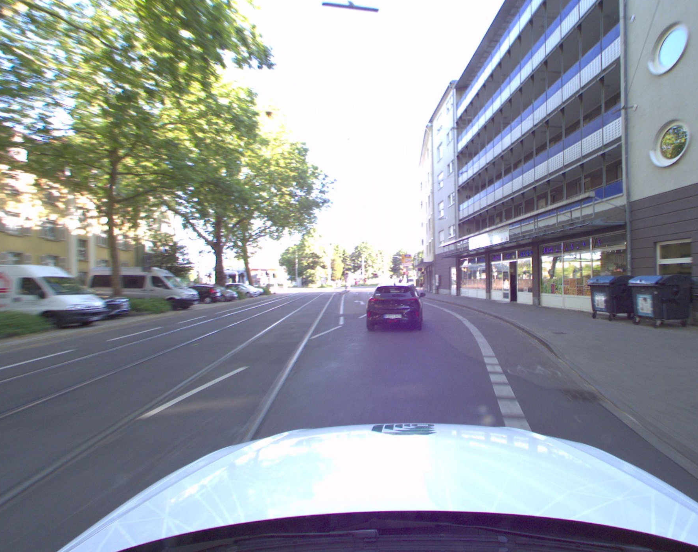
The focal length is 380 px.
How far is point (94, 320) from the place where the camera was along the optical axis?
52.6 feet

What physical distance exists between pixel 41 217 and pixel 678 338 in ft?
134

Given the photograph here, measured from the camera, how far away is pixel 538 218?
58.3 ft

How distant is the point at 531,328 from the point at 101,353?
10.9 metres

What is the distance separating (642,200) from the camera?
36.4 feet

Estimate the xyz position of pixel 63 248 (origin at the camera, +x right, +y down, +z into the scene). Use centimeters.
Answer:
(-2365, -230, 3585)

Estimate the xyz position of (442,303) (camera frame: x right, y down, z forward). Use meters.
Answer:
(6.52, 1.83, 25.19)

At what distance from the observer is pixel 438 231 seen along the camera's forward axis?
37.1 metres

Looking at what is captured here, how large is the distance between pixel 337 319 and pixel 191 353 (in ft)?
23.4

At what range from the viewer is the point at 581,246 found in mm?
15794

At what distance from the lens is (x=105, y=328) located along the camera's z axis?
16126 millimetres

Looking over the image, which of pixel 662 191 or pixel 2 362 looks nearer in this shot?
pixel 2 362

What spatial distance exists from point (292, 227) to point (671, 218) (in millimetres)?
44185

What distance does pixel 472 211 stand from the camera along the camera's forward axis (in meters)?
27.4

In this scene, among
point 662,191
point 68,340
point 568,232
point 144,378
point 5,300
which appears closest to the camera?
point 144,378

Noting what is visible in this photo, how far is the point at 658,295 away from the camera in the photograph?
921cm

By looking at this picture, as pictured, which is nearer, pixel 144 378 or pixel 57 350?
pixel 144 378

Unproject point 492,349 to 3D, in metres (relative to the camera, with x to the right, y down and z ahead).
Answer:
(3.26, 1.61, 8.18)

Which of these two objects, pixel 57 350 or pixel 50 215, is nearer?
pixel 57 350

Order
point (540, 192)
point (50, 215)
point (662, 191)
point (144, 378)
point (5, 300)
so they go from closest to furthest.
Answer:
1. point (144, 378)
2. point (662, 191)
3. point (5, 300)
4. point (540, 192)
5. point (50, 215)

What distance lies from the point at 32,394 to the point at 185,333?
6730 mm

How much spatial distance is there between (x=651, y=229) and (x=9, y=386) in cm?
1554

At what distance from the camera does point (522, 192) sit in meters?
19.1
